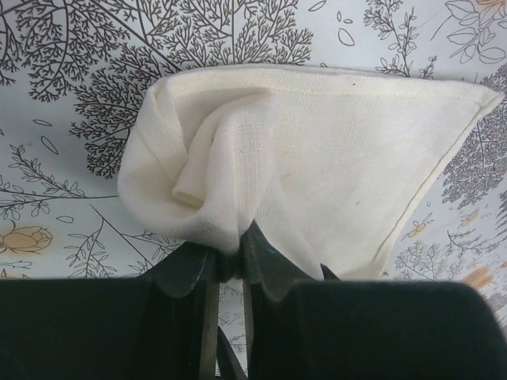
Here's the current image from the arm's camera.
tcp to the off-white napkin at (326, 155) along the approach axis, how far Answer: 4.3 cm.
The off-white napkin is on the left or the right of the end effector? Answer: Right.
